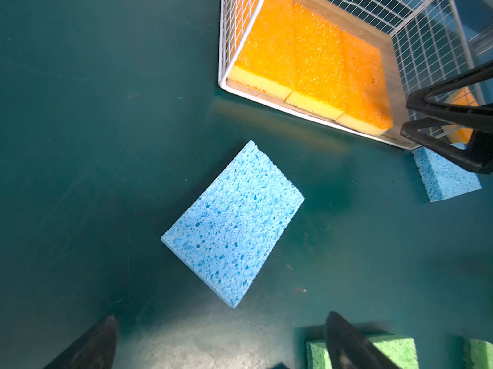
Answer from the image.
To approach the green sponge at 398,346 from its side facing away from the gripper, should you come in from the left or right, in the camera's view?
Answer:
Right
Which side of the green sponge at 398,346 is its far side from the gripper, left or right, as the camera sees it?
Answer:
Right
